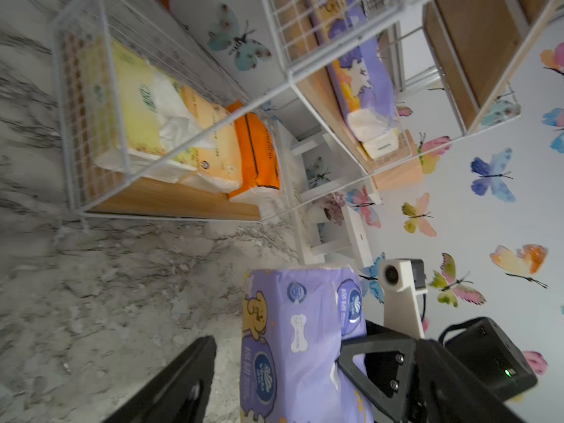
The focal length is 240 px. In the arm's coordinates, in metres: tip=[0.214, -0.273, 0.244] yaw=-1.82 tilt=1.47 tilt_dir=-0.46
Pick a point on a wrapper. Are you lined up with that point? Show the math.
Wrapper: pixel (293, 330)
Spot straight below the gripper: (10, 418)
Error right in the image ≈ 0.036 m
Error up in the image ≈ 0.030 m
Image right, in the arm's axes = (cos(yaw), sin(yaw)) = (cos(-1.82), sin(-1.82)) = (-0.247, -0.969)
Image up, in the arm's axes = (-sin(yaw), cos(yaw)) = (0.969, -0.247)
Move = error right × image right + error up × image up = 0.036 × (-0.247, -0.969) + 0.030 × (0.969, -0.247) = (0.020, -0.042) m
Target = tip + move = (0.214, -0.273) + (0.020, -0.042) = (0.234, -0.315) m
Length of the move = √(0.020² + (-0.042)²) = 0.047 m
Lined up (within 0.02 m)? 0.047 ≥ 0.02, so no
